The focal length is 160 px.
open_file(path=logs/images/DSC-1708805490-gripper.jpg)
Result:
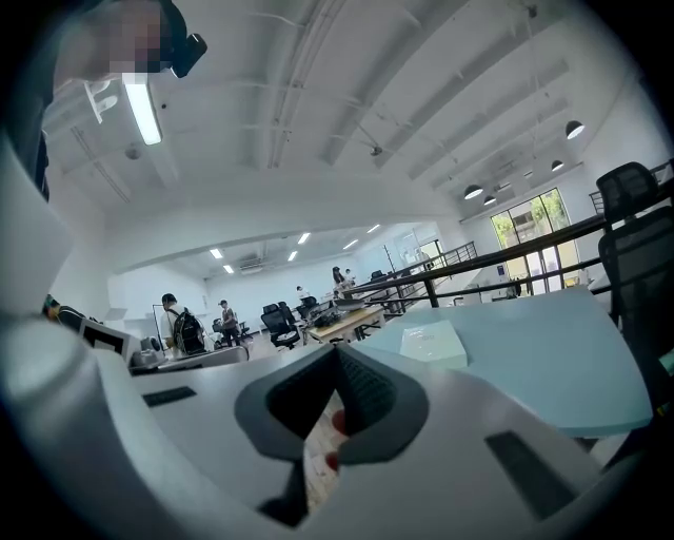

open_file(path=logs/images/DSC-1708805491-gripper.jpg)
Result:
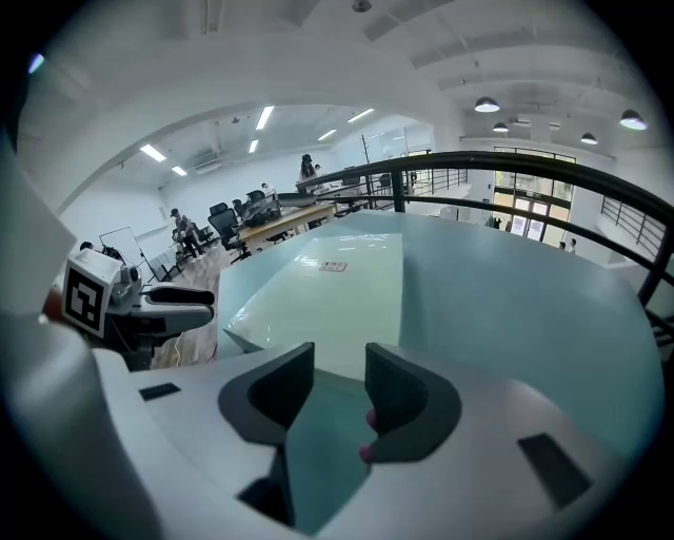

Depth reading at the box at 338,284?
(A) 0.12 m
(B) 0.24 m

B

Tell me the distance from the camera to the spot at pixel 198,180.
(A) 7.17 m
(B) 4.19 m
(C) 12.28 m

B

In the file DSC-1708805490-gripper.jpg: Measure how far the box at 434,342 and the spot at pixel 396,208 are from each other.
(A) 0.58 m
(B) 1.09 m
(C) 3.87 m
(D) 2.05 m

C

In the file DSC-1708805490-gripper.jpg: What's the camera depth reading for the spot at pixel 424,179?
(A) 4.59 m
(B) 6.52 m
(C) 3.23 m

A

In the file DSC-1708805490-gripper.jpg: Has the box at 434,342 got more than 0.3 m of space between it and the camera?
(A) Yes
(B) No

A

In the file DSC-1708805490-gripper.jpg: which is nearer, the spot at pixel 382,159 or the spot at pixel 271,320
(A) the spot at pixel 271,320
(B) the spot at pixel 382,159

A

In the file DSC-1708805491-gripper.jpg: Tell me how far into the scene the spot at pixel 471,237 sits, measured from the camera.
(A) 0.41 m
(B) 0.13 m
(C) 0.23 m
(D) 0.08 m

A

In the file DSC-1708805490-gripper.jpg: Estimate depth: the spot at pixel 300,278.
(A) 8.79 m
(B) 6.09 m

B

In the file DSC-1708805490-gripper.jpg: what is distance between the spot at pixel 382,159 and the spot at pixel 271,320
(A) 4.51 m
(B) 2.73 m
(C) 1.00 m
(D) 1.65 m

A

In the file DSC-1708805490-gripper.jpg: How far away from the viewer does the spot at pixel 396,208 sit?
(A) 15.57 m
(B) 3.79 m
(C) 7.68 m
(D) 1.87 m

B

